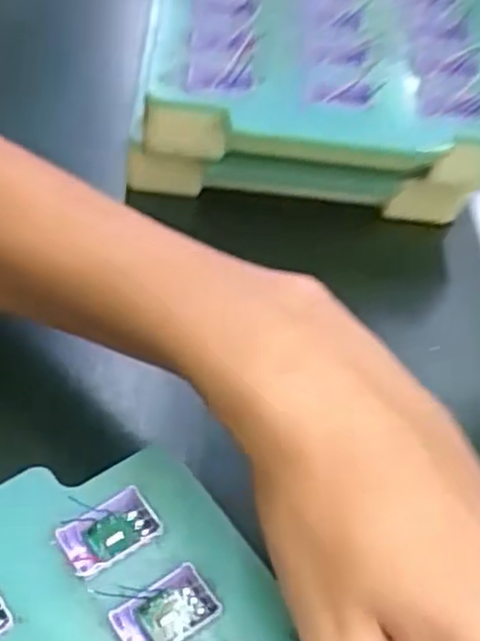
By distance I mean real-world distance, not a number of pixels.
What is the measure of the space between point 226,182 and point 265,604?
237 millimetres

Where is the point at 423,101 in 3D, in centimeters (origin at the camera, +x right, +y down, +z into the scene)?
(8.5, -10.0, 36.2)

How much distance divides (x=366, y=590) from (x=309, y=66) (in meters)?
0.265

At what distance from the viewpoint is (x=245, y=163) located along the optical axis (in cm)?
36.5

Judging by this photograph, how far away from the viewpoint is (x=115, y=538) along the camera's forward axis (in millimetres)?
224

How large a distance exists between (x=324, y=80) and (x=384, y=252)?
10.6 centimetres

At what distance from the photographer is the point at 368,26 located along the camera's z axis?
0.385 m

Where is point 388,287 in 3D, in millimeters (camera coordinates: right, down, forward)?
(87, -17, 436)

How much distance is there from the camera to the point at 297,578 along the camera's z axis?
0.176m

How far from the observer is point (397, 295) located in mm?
437

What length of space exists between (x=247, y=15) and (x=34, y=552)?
0.284 m

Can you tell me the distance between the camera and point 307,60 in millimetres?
361

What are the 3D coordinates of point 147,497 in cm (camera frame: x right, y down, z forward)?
(-3.1, 6.0, 23.1)

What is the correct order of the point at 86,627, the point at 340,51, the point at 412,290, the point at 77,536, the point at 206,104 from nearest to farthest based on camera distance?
the point at 86,627, the point at 77,536, the point at 206,104, the point at 340,51, the point at 412,290

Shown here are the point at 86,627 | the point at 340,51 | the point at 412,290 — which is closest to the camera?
the point at 86,627

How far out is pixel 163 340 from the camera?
20.9 centimetres

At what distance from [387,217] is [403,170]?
1.57 inches

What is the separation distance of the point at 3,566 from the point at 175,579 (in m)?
0.055

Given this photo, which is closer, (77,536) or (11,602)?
(11,602)

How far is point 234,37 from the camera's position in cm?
36.7

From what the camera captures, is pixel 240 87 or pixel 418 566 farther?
pixel 240 87

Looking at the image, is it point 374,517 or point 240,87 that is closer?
point 374,517

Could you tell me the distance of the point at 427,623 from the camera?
0.163 m
